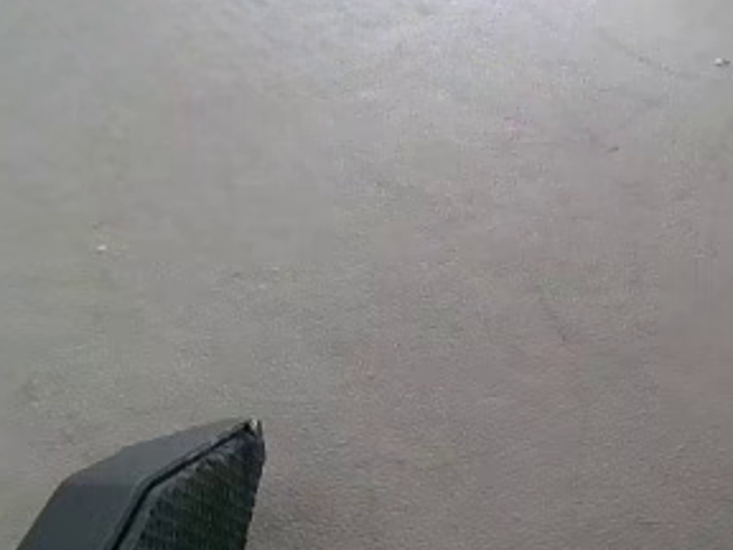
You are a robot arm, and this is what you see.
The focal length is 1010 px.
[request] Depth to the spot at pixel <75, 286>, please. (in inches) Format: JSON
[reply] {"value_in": 5.3}
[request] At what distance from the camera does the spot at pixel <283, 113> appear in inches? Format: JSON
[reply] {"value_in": 6.3}
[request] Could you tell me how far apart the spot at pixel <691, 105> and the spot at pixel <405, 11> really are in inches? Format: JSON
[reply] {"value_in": 2.1}
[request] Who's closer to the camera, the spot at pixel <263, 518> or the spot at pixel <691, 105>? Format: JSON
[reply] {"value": "spot at pixel <263, 518>"}
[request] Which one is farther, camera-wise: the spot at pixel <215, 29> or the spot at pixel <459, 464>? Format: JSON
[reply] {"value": "spot at pixel <215, 29>"}
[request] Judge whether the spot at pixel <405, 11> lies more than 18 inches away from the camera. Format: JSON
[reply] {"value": false}
